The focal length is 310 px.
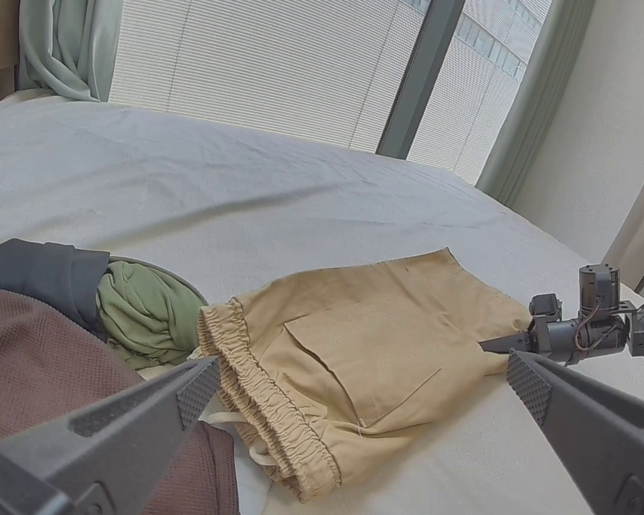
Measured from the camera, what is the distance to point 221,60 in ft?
3.242

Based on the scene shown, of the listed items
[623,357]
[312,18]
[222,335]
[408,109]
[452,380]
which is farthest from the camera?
[408,109]

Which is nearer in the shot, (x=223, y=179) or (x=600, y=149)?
(x=223, y=179)

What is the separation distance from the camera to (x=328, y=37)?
1.082 m

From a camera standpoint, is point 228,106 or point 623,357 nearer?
point 623,357

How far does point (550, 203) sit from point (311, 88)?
175.1cm

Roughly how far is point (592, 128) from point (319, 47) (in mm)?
1811

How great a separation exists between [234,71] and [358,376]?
1179mm

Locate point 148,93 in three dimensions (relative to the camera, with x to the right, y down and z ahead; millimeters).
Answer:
(-650, -566, 947)

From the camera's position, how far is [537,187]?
1815 mm

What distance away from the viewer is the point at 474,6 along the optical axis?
112.8 cm

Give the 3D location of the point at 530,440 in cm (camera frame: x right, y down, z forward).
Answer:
(22.3, 21.6, 27.7)

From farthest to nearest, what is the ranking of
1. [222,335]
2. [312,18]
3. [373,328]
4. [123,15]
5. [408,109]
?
[408,109], [312,18], [123,15], [373,328], [222,335]

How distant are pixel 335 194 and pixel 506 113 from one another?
1640 millimetres

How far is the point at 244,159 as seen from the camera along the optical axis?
753mm

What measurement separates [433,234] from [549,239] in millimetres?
711

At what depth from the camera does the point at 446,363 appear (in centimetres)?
30.1

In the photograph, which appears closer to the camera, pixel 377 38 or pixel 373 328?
pixel 373 328

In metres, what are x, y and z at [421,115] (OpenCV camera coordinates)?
(0.489, -0.698, 1.367)

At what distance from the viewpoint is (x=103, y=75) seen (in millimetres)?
793

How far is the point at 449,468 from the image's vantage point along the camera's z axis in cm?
24.4

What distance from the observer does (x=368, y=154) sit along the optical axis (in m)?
1.304

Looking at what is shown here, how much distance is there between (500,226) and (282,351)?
0.953 meters
